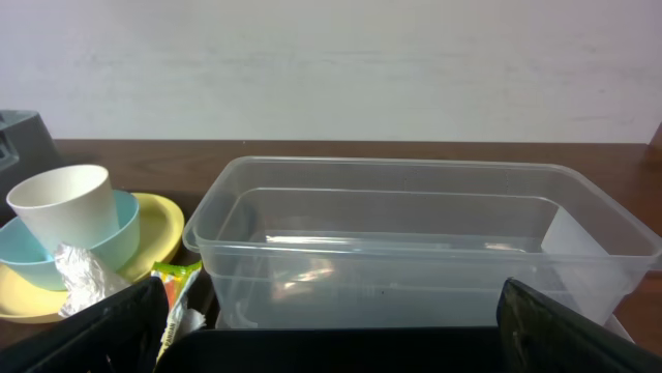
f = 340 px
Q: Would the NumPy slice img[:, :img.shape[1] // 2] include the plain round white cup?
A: Yes.
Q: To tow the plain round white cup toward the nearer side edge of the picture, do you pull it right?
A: No.
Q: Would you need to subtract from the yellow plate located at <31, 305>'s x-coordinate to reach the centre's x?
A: No.
